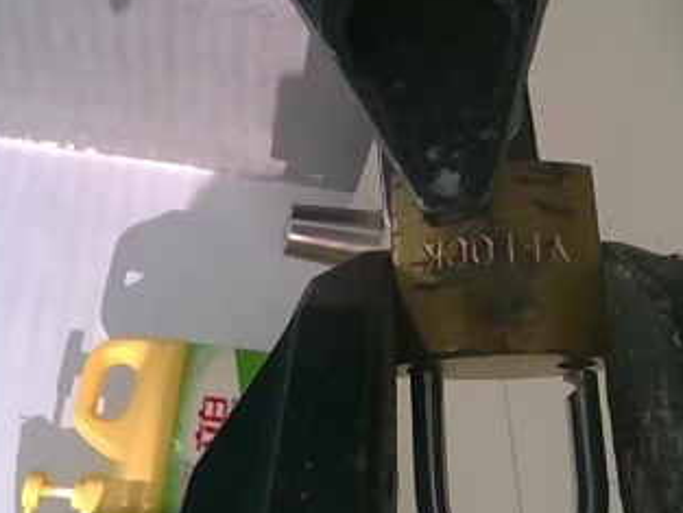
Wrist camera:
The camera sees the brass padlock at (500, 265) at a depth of 9.0 centimetres.
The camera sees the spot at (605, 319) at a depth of 9.1 centimetres.
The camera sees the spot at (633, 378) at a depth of 8.2 centimetres.
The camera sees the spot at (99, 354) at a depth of 64.6 centimetres.
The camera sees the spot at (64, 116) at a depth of 79.0 centimetres.
